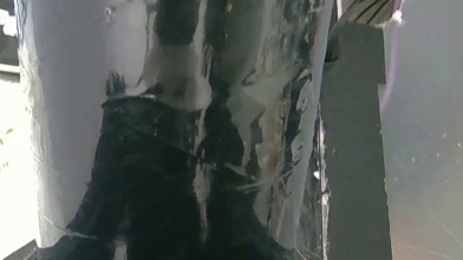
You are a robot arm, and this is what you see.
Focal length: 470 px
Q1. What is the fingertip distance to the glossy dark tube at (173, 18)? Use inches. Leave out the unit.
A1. 3.5

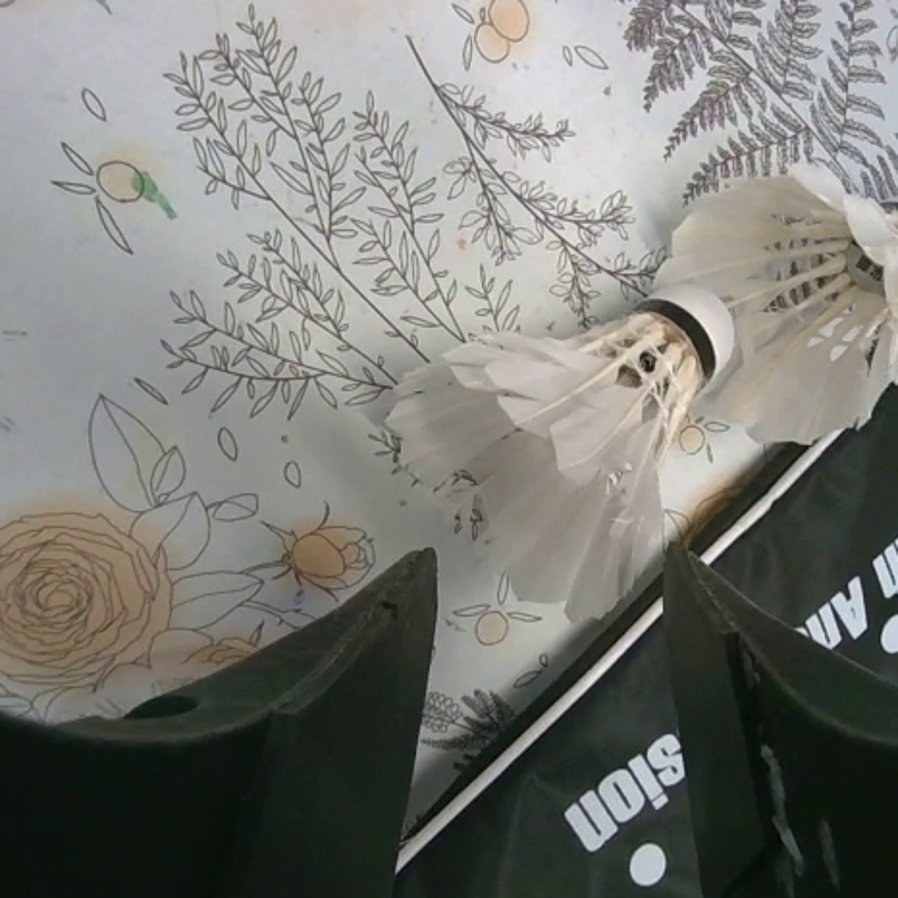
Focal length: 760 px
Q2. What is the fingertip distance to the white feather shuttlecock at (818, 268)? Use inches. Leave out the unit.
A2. 3.8

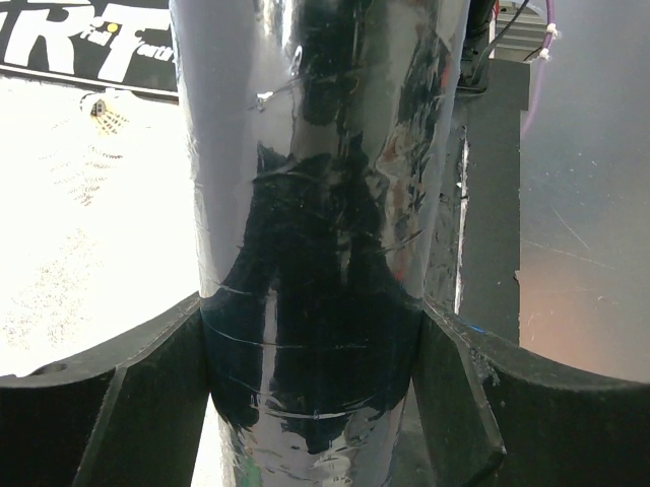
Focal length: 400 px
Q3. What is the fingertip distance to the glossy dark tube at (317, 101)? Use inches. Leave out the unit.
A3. 3.5

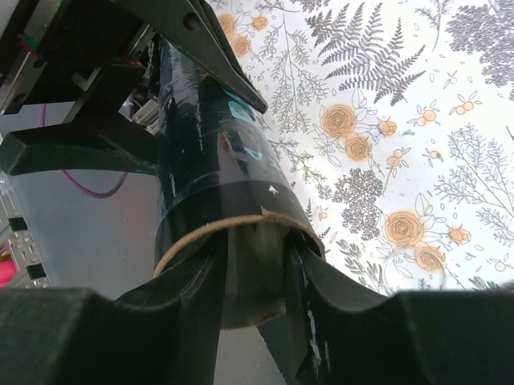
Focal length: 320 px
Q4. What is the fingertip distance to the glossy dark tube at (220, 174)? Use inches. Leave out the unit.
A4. 1.7

